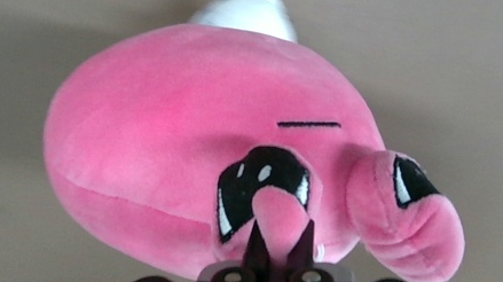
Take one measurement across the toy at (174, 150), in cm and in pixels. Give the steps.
Physical span ~ 15.8 cm
Endpoints: (45, 146), (411, 158)
Span in the image = sqrt((411 - 45)**2 + (158 - 146)**2) = 366 px
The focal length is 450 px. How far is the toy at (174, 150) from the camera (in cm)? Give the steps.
Distance = focal length * physical span / span in the image = 450 * 15.8 / 366 = 19.4 cm
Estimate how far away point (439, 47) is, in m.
0.647
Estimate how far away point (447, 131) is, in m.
0.683
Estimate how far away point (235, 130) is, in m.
0.191
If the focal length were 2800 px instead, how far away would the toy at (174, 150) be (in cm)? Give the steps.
Distance = focal length * physical span / span in the image = 2800 * 15.8 / 366 = 120.9 cm
